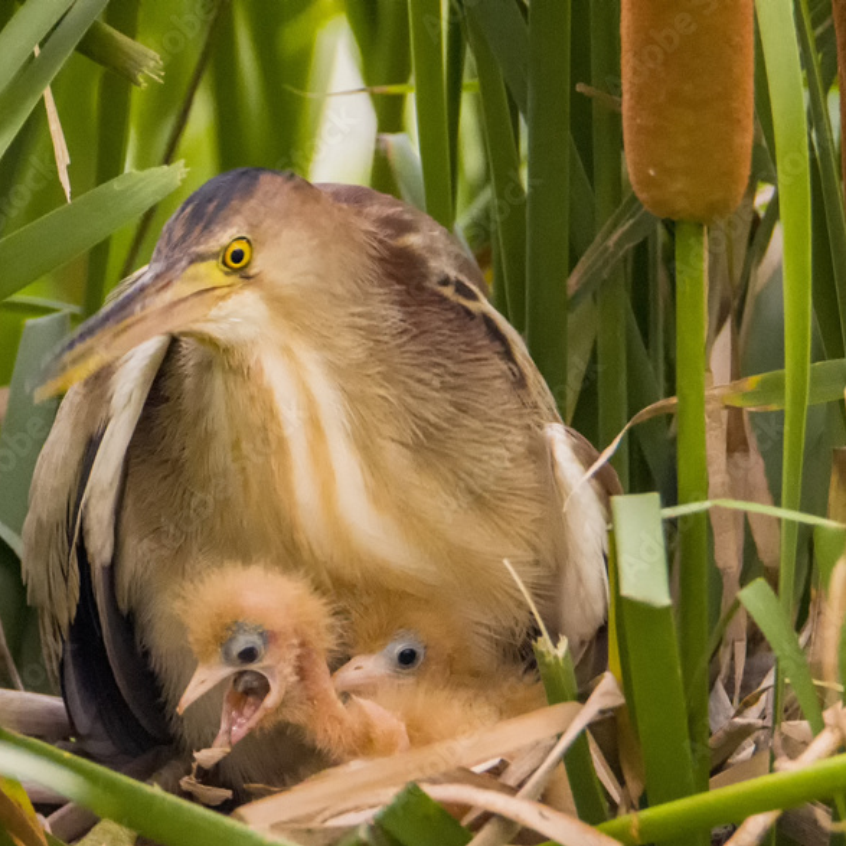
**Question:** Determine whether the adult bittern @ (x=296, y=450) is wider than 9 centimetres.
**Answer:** Yes.

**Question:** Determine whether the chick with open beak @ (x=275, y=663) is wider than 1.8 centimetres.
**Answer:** Yes.

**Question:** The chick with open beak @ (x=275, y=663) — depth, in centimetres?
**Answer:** About 50.7 centimetres.

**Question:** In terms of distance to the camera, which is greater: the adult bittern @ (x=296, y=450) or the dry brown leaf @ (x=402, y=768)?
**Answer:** The adult bittern.

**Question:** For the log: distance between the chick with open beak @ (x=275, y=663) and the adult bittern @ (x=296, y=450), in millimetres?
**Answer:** About 53 millimetres.

